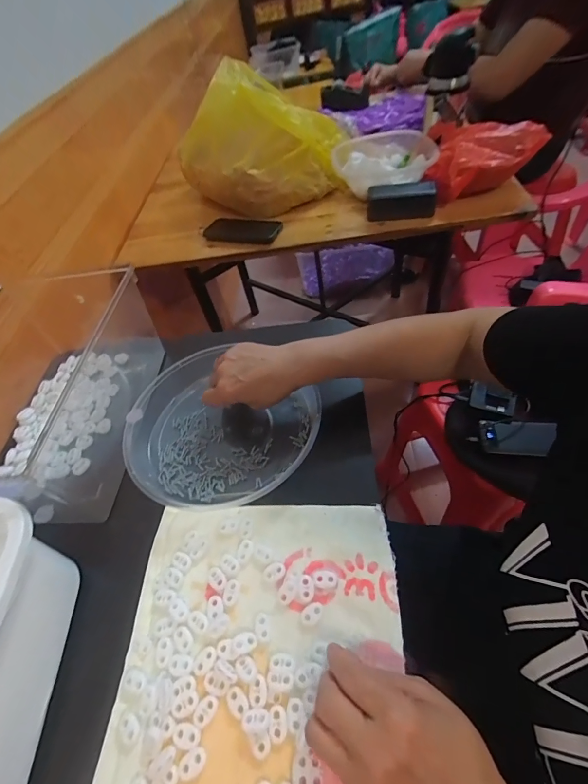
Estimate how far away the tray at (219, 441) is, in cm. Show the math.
Opposite edges: (124, 426), (320, 426)
Actual span ≈ 24.2 cm
Span in the image = 320 − 124 = 196 px
Focal length ≈ 370 px
Distance from the camera = focal length × actual span ÷ span in the image = 370 × 24.2 ÷ 196 = 45.7 cm
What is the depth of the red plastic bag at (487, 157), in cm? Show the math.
Opposite edges: (429, 136), (550, 136)
Actual span ≈ 24.2 cm
Span in the image = 550 − 429 = 121 px
Distance from the camera = focal length × actual span ÷ span in the image = 370 × 24.2 ÷ 121 = 74.0 cm
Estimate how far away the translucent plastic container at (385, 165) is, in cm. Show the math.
Opposite edges: (339, 176), (434, 142)
Actual span ≈ 22.1 cm
Span in the image = √((434 − 339)² + (176 − 142)²) = 101 px
Distance from the camera = focal length × actual span ÷ span in the image = 370 × 22.1 ÷ 101 = 81.0 cm
